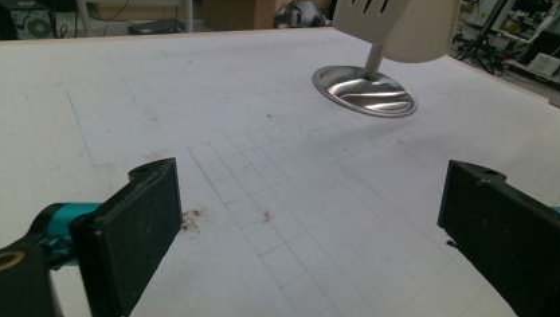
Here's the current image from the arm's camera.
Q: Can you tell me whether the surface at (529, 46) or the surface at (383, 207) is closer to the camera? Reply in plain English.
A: The surface at (383, 207) is closer to the camera.
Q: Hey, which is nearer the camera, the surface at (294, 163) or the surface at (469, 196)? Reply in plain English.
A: The closer one is the surface at (469, 196).
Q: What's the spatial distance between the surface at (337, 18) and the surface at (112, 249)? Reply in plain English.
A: About 298 millimeters, straight-line.
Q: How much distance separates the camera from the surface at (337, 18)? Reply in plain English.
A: Estimated at 293 millimeters.
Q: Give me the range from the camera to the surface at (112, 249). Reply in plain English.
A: The surface at (112, 249) sits about 60 millimeters away.
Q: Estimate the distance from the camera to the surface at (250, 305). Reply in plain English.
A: Depth: 160 millimeters.
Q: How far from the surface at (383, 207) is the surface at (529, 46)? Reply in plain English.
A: About 3669 millimeters, straight-line.
